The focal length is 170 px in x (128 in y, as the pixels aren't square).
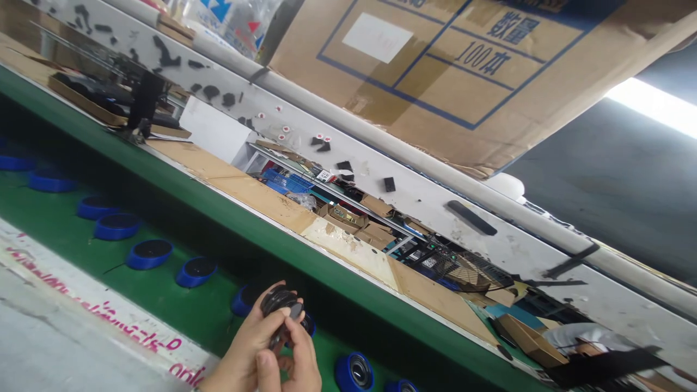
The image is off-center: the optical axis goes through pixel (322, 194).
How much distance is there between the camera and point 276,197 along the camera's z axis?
2.952 feet

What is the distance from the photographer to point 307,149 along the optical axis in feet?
0.467

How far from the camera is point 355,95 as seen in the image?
5.33 inches

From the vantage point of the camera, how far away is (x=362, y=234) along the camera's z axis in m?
2.041

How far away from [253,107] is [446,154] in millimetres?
162

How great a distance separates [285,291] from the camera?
0.297 m

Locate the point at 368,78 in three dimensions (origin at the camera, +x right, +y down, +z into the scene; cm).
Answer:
(3.5, -11.6, 12.9)

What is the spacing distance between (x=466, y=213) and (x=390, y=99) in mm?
129

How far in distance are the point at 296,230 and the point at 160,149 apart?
770mm

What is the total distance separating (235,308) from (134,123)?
36.39 inches

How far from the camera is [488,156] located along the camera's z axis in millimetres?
121

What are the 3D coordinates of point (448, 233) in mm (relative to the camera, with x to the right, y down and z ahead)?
(102, 43, 138)

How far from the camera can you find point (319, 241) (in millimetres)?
709

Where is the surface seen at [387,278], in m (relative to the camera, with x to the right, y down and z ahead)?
(0.275, 0.475, 0.719)

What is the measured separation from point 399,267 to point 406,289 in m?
0.196

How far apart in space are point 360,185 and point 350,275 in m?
0.608

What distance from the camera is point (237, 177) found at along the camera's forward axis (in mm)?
879

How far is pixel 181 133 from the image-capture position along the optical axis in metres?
1.013
